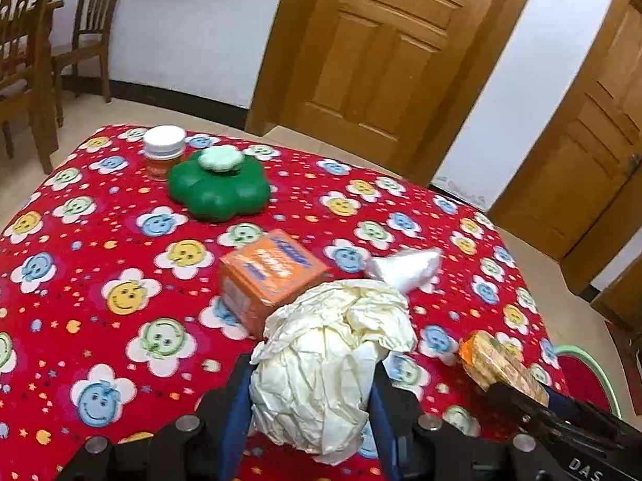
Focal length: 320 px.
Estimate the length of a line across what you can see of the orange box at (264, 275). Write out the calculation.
True size ~ 5.9 cm
Edges: (229, 309), (299, 244)
Size in pixels = sqrt((299 - 229)**2 + (309 - 244)**2) = 96 px
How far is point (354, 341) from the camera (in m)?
0.11
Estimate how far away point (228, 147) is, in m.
0.27
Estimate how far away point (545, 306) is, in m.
1.39
